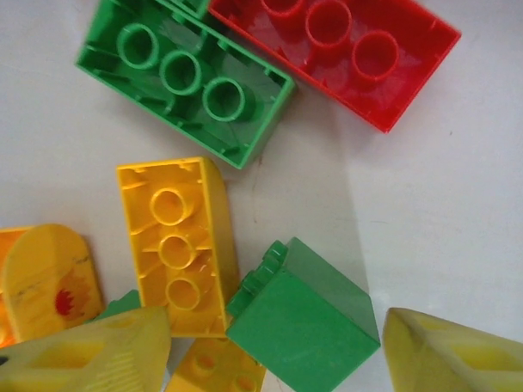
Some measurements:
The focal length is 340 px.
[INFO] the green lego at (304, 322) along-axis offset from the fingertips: 0.7 cm.
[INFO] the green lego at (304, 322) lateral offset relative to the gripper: Right by 0.8 cm.
